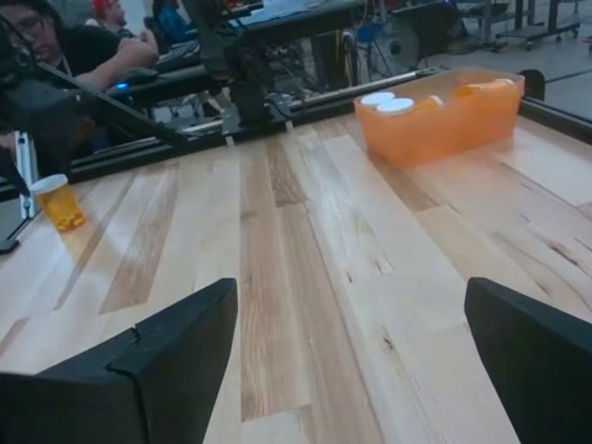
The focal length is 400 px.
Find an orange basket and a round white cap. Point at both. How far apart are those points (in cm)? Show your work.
Orange basket: pixel (459, 117), depth ≈ 48.1 cm
Round white cap: pixel (48, 184), depth ≈ 50.7 cm
Gap across the image ≈ 52.5 cm
Depth gap = 50.7 - 48.1 = 2.6 cm
Straight-line distance = √(gap across the image² + depth gap²) = √(52.5² + 2.6²) = 52.6 cm
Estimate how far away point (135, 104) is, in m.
1.17
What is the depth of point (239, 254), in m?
0.40
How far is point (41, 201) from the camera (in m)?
0.51
